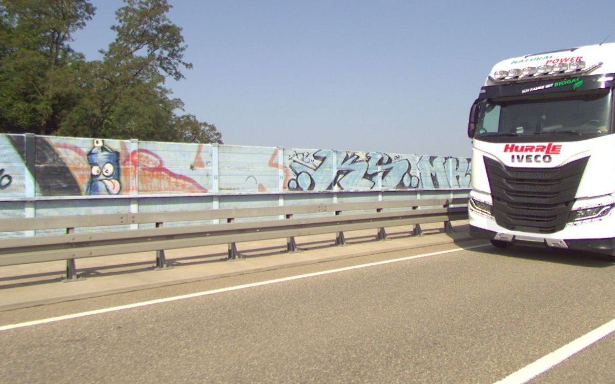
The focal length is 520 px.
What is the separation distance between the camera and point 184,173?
36.3 ft

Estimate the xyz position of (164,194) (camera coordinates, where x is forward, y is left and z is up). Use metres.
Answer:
(10.62, 2.97, -0.05)

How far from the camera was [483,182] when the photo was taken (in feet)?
34.1

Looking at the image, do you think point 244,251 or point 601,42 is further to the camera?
point 601,42

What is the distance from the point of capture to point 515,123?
36.6 feet

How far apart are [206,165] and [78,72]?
2013 cm

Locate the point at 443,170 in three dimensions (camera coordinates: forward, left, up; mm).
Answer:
(18257, -4571, 721)

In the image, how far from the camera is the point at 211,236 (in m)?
7.82

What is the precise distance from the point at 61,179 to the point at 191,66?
1041 inches

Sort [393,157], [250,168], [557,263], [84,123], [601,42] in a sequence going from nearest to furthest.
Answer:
[557,263] → [601,42] → [250,168] → [393,157] → [84,123]

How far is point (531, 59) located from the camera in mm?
10069

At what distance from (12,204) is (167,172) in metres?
3.10

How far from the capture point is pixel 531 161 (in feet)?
31.8

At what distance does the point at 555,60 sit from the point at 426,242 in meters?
4.03

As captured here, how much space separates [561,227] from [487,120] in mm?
2336

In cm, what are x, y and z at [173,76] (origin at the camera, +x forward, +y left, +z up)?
(3606, 951, 787)

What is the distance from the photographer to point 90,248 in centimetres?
648

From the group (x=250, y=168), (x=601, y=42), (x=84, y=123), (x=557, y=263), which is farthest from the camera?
(x=84, y=123)

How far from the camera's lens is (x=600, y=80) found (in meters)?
9.05

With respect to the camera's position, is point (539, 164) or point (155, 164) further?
point (155, 164)

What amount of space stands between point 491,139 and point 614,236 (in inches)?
102

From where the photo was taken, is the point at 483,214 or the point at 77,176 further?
the point at 483,214

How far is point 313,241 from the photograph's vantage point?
10.8 meters
